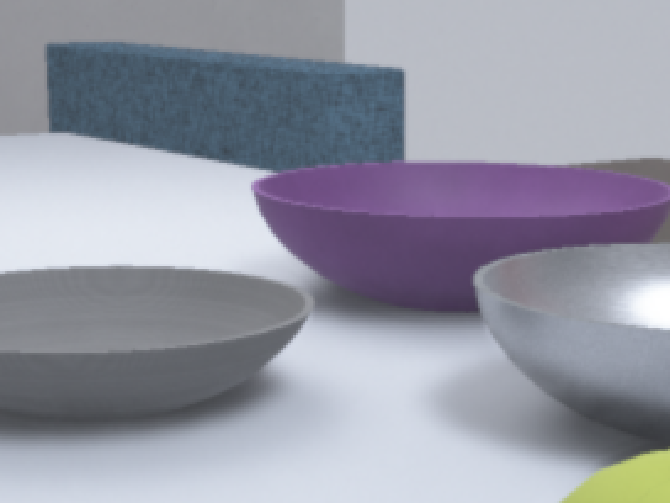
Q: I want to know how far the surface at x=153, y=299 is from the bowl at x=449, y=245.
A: 0.120m.
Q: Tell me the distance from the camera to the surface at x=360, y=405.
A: 0.564m.
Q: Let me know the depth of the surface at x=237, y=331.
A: 0.612m.
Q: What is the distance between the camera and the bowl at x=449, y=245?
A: 0.664m.
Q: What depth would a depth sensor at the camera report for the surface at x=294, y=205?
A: 0.693m.
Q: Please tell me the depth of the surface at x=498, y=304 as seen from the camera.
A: 0.510m.
